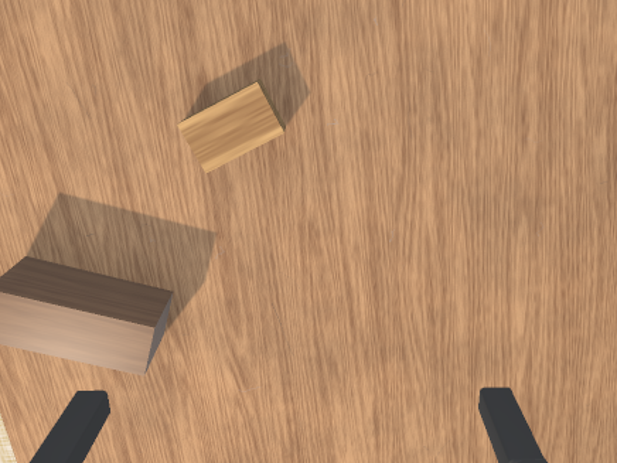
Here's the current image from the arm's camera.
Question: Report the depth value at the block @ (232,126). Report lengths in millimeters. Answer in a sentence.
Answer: From the lens, the block @ (232,126) is about 415 millimeters away.

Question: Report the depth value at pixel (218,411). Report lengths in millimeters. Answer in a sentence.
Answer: From the lens, pixel (218,411) is about 524 millimeters away.

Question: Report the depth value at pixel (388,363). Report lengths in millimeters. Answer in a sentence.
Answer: From the lens, pixel (388,363) is about 508 millimeters away.

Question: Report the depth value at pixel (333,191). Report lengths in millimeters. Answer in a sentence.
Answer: From the lens, pixel (333,191) is about 458 millimeters away.

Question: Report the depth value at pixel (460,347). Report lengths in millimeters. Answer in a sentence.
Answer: From the lens, pixel (460,347) is about 502 millimeters away.

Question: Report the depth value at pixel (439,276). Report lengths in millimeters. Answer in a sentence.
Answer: From the lens, pixel (439,276) is about 481 millimeters away.

